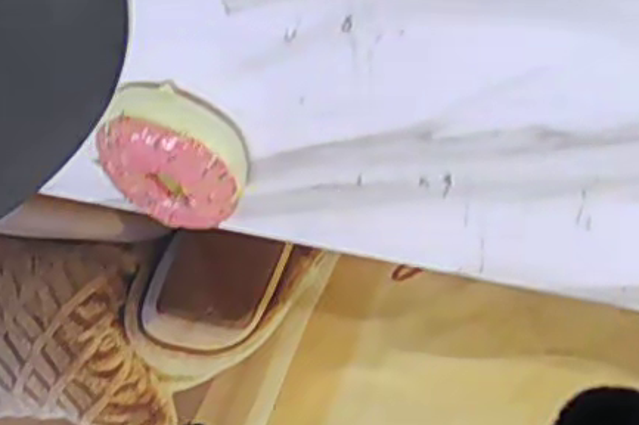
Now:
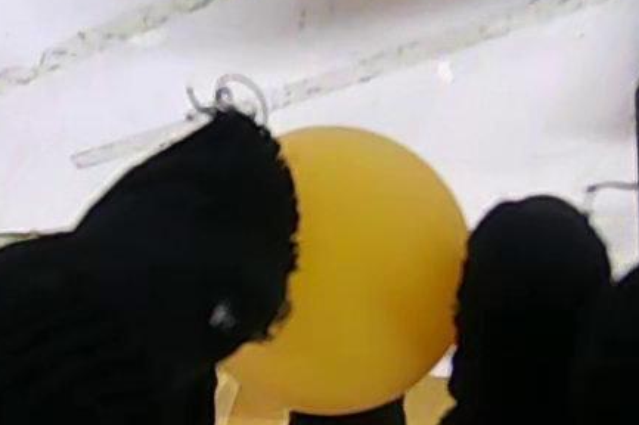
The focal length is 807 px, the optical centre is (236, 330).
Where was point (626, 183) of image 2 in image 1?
out of view
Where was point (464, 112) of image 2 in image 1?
out of view
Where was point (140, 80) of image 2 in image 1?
out of view
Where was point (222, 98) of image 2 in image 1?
out of view
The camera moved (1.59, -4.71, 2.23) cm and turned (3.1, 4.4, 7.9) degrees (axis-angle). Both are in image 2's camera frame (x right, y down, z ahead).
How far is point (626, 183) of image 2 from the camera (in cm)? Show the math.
Same point in image 1: out of view, so can't triangulate
Depth ~ 27.4 cm
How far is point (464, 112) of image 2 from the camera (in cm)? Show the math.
Same point in image 1: out of view, so can't triangulate
Depth ~ 25.3 cm
